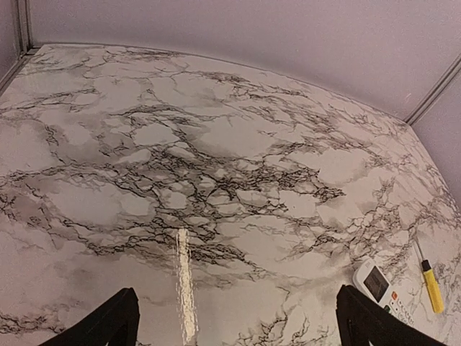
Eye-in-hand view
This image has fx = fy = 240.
Q: Check: the white remote control @ (370, 281) lies to the left of the end effector?
[a] No [b] Yes
A: [a]
Q: How far sideways must you move the gripper to be aligned with the screwdriver @ (433, 286)?
[a] left: 33.3cm [b] right: 33.3cm
A: [b]
Q: how far is the white remote control @ (370, 281) in front of gripper along the direction its pointing
[a] 115.7cm [b] 11.4cm [c] 24.6cm [d] 53.4cm
A: [b]
Q: Quick check: fingertips to the screwdriver @ (433, 286), along the approach axis, how far?
[a] 25.9cm [b] 12.7cm
A: [b]
Q: Where does the screwdriver @ (433, 286) lie vertically with respect to the gripper's line of approach, according to the wrist camera?
[a] up: 19.8cm [b] down: 19.8cm
A: [b]
